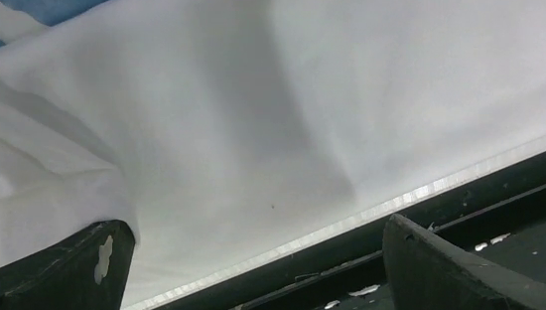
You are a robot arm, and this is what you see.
lens-to-point at (68,143) distance - 14 centimeters
the point at (189,12)–the point at (312,119) distance - 6 centimeters
depth of the point at (189,12) - 13 centimeters
line length the point at (80,27) to the point at (210,269) - 11 centimeters
